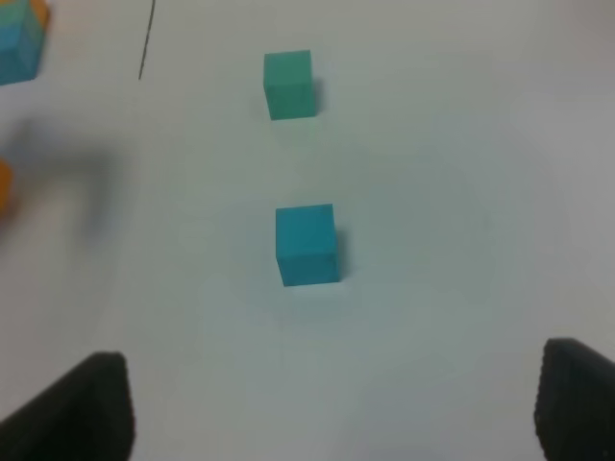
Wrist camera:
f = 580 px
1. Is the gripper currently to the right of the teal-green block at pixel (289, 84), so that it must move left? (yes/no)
Yes.
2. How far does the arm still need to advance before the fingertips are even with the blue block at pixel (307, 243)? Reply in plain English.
9.8 inches from the fingertips.
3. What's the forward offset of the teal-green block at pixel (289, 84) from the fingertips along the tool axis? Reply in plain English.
Close to 15.4 inches.
